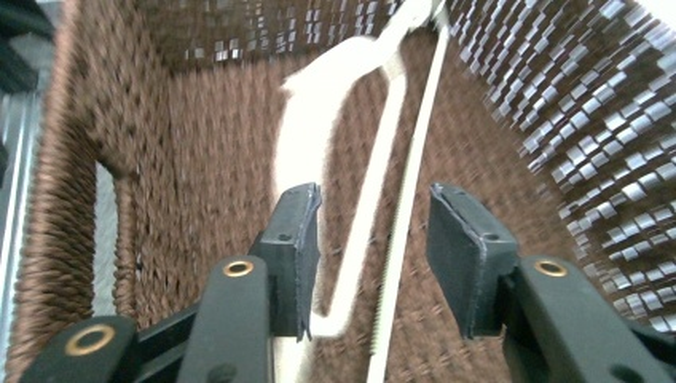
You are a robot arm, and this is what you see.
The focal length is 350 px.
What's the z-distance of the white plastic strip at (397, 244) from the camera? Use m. 0.228 meters
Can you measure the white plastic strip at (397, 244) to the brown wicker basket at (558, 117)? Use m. 0.136 meters
